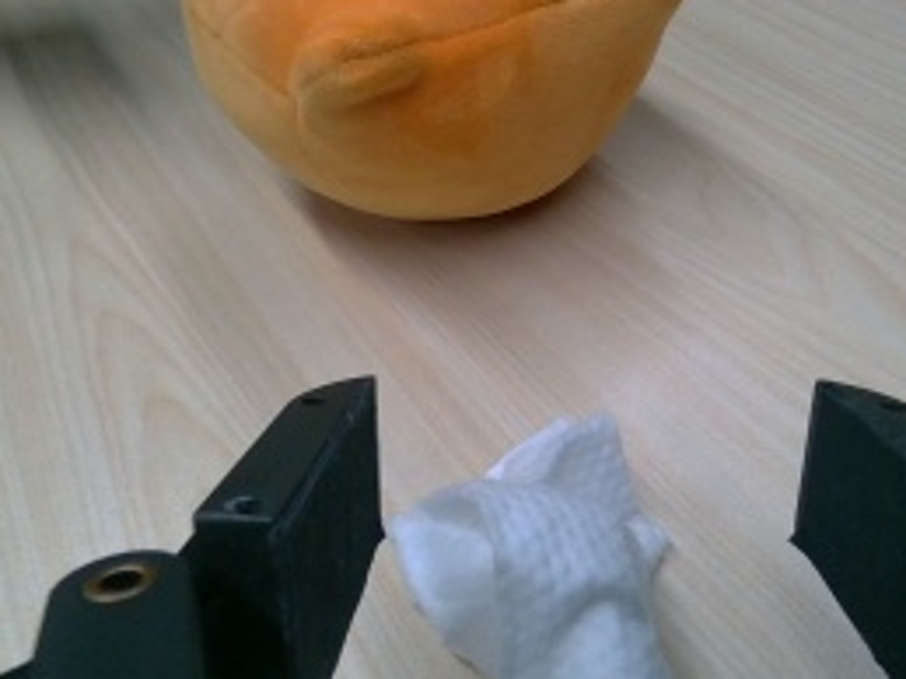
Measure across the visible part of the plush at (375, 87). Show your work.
True size ≈ 11.3 cm
Edges: (208, 87), (634, 87)
Apparent size = 634 - 208 = 426 px
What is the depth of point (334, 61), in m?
0.170
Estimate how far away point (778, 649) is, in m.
0.151
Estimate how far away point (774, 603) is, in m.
0.157
